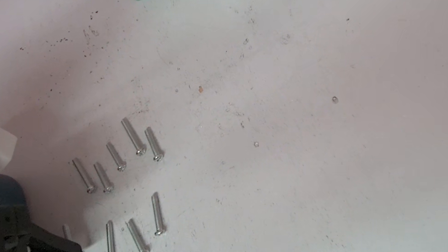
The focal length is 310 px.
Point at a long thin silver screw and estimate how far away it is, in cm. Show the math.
Position in the image: (126, 123)
Opposite edges: (125, 117), (143, 154)
Apparent span = √((143 - 125)² + (154 - 117)²) = 41 px
Actual span ≈ 4.3 cm
Distance from the camera = focal length · actual span / apparent span = 310 · 4.3 / 41 = 32.5 cm
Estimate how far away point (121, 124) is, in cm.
32.7
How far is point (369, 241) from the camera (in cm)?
23.7
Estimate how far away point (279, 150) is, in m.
0.275
